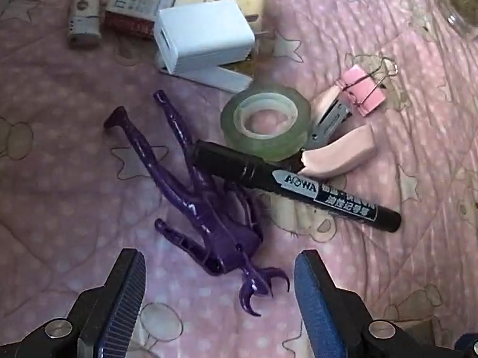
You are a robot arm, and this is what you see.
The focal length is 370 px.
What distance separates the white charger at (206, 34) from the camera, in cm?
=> The camera is 17.0 centimeters from the white charger at (206, 34).
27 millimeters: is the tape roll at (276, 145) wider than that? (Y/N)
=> Y.
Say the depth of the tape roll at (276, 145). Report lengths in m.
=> It's 0.184 meters away.
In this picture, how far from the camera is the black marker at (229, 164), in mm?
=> That's 175 millimeters.
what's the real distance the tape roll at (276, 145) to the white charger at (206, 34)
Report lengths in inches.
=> That's roughly 2.5 inches.
